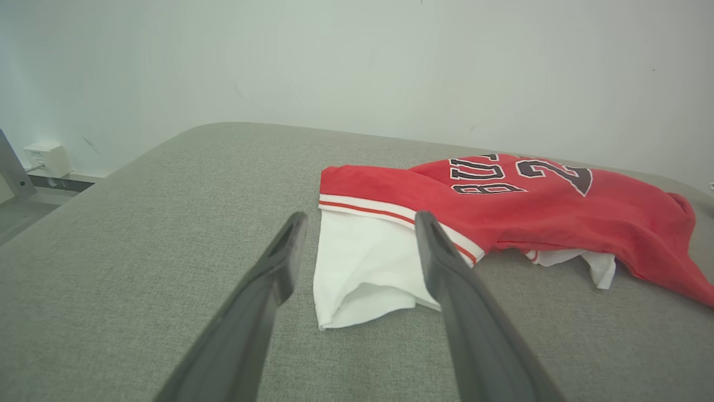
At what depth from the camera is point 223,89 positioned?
64.3cm

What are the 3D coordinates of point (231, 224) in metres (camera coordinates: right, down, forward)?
(-0.120, 0.011, 0.256)

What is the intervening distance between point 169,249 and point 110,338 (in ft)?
0.25

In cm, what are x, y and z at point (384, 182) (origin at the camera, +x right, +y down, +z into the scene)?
(2.7, -3.1, 26.7)

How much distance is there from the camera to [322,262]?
23.0cm

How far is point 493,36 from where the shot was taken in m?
0.56

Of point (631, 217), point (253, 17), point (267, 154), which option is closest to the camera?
point (631, 217)

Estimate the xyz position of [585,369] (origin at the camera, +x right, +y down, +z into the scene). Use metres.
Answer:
(0.168, 0.116, 0.189)

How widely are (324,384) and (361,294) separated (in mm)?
63

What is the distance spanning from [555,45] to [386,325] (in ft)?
2.32

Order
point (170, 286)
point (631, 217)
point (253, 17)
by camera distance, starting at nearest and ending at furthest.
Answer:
point (170, 286) < point (631, 217) < point (253, 17)

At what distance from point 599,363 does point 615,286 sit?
87 millimetres

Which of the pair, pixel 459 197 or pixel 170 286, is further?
pixel 459 197

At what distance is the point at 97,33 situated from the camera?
1.916ft

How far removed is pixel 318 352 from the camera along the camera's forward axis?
18.1cm

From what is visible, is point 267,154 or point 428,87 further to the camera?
point 428,87

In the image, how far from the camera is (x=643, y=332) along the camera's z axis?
210mm

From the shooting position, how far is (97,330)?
0.17 metres

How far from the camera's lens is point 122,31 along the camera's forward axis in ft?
1.91

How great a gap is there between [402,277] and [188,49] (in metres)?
0.72

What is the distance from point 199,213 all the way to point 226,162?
4.29 inches

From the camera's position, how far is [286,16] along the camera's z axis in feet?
1.84

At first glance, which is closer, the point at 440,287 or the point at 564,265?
the point at 440,287
